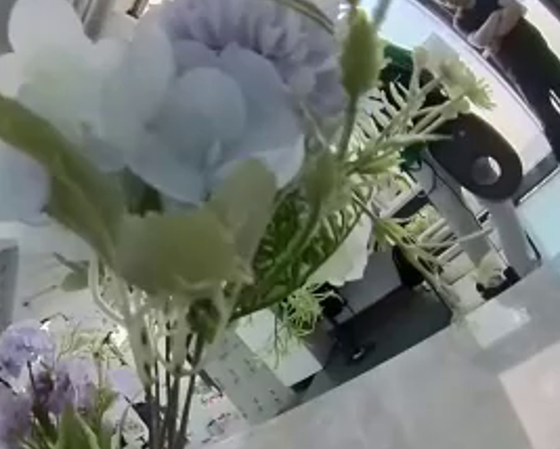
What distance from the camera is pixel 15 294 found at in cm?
218.7

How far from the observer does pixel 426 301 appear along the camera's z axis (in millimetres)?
2545

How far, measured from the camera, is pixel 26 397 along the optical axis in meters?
0.148

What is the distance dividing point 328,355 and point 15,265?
3.026m

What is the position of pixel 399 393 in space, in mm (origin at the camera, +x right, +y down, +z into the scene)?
(167, 205, 387)

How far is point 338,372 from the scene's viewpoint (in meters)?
2.552

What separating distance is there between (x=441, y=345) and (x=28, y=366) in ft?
1.603

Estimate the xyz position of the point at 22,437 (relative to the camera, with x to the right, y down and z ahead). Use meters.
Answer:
(-0.168, 0.139, 0.132)

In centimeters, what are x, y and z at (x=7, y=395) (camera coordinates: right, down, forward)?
(-18.1, 10.9, 13.9)

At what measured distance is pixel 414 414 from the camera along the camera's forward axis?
0.327 meters

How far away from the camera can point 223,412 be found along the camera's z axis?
3.888 meters

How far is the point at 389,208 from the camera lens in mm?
2470

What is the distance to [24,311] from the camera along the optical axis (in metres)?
2.651

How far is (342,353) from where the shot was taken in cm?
281.9
